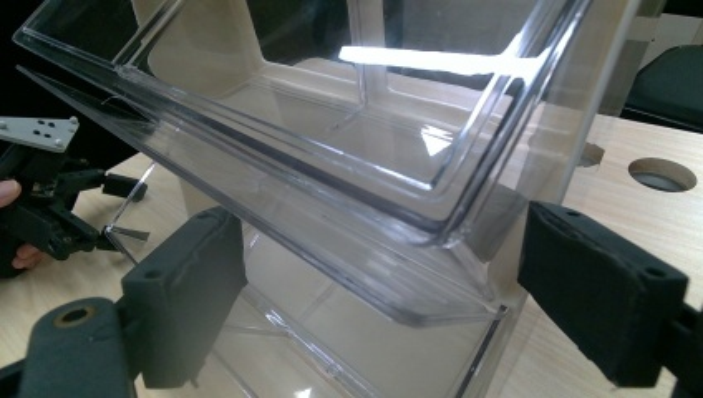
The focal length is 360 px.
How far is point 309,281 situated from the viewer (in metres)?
0.300

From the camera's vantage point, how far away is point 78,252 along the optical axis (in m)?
0.372

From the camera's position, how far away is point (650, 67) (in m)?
0.923

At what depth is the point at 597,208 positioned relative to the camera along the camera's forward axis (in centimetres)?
31.3

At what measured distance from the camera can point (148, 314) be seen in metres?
0.065

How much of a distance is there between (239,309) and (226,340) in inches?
1.04

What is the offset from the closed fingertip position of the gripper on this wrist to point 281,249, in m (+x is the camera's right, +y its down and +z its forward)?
(-0.073, 0.040, 0.217)

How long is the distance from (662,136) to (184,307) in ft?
1.558

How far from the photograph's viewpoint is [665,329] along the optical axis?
0.215 feet

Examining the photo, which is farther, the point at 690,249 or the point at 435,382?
the point at 690,249

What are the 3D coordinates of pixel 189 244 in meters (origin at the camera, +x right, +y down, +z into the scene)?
(-0.034, 0.010, 0.075)

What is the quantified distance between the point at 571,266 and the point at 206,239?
81 millimetres

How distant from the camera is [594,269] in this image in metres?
0.074

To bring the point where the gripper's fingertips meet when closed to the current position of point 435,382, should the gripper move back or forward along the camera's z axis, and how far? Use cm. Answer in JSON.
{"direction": "forward", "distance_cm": 11.7}

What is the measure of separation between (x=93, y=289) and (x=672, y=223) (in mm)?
507

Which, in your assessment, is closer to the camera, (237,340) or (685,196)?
(237,340)

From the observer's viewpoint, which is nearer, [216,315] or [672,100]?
[216,315]

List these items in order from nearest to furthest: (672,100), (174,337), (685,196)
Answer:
(174,337), (685,196), (672,100)

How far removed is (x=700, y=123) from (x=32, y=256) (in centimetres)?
115.0

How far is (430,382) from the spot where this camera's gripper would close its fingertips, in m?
0.168

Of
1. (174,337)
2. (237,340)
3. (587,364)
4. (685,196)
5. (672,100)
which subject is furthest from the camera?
(672,100)

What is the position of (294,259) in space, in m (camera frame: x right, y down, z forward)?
(-0.050, 0.054, 0.319)

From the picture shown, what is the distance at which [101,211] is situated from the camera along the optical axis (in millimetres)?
415

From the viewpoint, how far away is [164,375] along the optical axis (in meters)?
0.070

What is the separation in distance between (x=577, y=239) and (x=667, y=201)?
321 millimetres

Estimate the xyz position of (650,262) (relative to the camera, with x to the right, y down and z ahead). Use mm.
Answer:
(56, 12, 67)

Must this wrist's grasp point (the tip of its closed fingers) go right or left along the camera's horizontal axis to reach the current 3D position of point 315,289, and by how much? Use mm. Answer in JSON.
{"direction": "left", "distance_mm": 37}
